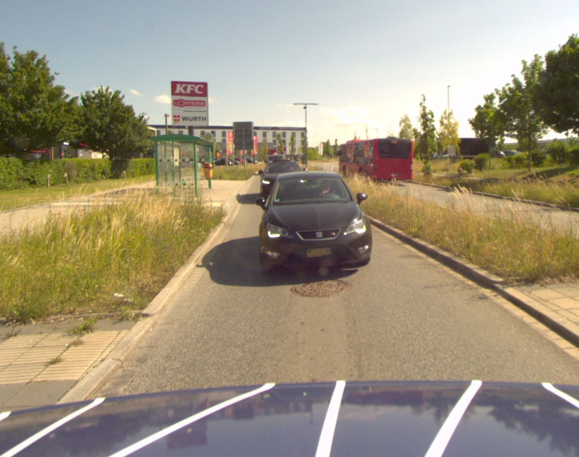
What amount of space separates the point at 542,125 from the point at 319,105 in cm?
2110

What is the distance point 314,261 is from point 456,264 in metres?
2.23

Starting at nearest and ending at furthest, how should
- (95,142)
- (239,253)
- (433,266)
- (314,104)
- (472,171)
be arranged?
1. (433,266)
2. (239,253)
3. (95,142)
4. (472,171)
5. (314,104)

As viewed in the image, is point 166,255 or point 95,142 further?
point 95,142

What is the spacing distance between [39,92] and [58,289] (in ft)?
56.6

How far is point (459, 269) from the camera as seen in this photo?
567 cm

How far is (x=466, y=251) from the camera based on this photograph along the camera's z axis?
624cm

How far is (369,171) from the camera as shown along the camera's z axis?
24.4m

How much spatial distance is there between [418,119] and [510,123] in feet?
22.7

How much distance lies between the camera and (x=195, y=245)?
24.9ft

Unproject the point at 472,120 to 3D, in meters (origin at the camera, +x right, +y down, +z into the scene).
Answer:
(15.29, -8.89, 30.68)

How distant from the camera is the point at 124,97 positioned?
3029 cm

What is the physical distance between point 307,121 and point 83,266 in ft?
117

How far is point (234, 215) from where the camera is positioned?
45.5ft

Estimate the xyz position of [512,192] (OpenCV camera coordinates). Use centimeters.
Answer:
(953, -149, 1582)

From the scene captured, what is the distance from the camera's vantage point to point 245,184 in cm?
2594

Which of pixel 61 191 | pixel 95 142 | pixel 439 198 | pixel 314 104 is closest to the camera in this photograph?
pixel 439 198

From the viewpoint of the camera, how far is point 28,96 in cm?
1960

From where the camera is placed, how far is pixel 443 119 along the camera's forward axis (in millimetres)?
39341

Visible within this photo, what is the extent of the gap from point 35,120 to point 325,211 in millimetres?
17419

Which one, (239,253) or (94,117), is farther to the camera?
(94,117)

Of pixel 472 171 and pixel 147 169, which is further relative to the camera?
pixel 147 169

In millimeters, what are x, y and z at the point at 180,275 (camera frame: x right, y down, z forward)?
(-1546, 663, 6391)
